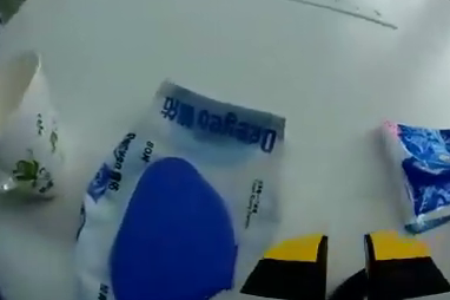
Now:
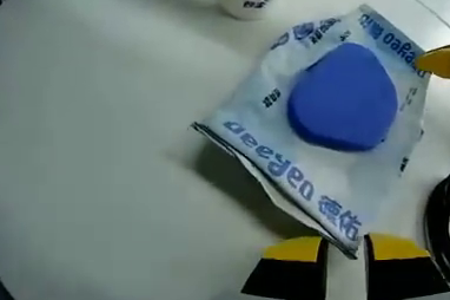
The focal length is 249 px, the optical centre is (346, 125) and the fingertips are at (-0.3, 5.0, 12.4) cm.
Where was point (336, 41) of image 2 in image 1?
[140, 169]
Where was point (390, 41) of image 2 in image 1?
[207, 123]
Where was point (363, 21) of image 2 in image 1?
[168, 110]
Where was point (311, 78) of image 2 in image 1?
[122, 251]
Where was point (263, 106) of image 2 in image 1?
out of view
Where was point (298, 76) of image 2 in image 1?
[113, 252]
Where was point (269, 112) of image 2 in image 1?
out of view
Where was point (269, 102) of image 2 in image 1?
out of view
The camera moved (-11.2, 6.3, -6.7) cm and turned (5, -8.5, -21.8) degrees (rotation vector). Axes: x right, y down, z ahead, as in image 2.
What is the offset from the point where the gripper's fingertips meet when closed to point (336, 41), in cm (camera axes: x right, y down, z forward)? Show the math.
In image 1: (140, 169)
Lens distortion: too large to triangulate
Depth by eye ≈ 20.4 cm
Right of the camera ≈ -0.9 cm
Down from the camera ≈ -7.1 cm
Offset = (right, down, depth) − fingertips = (-0.9, -7.1, 20.4) − (-0.3, 5.0, 12.4) = (-0.6, -12.1, 8.0) cm
Would closing now pinch that exact spot? no
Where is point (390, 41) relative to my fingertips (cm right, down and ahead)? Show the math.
In image 1: (207, 123)
Lens distortion: too large to triangulate
Depth by eye ≈ 23.6 cm
Right of the camera ≈ 4.4 cm
Down from the camera ≈ -8.3 cm
Offset = (right, down, depth) − fingertips = (4.4, -8.3, 23.6) − (-0.3, 5.0, 12.4) = (4.7, -13.3, 11.2) cm
Would closing now pinch that exact spot? no
